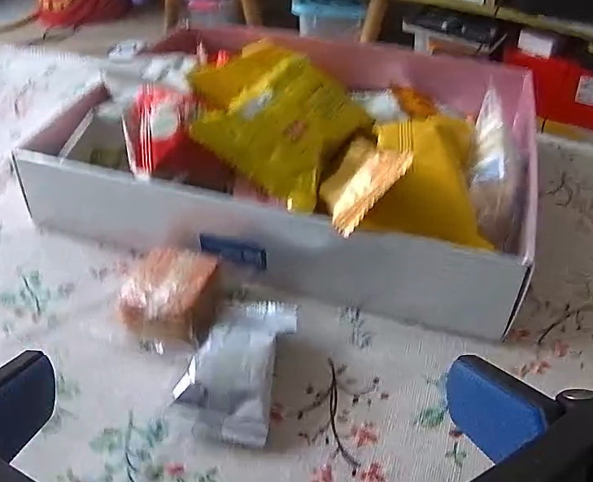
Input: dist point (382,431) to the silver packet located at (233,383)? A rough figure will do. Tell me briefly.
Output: About 0.06 m, straight-line.
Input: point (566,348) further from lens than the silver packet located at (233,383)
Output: yes
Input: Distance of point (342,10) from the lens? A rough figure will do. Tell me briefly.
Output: 1.15 m.
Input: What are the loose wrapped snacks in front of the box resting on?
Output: A floral tablecloth
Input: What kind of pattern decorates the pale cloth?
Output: It has a floral pattern of small red flowers, green leaves and dark twigs.
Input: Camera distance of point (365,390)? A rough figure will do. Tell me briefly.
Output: Estimated at 0.24 m.
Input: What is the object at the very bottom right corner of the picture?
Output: It looks like one of the gripper's fingers, with a blue pad and black parts.
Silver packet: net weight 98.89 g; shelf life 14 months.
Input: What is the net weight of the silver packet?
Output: The silver packet has a net weight of 98.89 g.
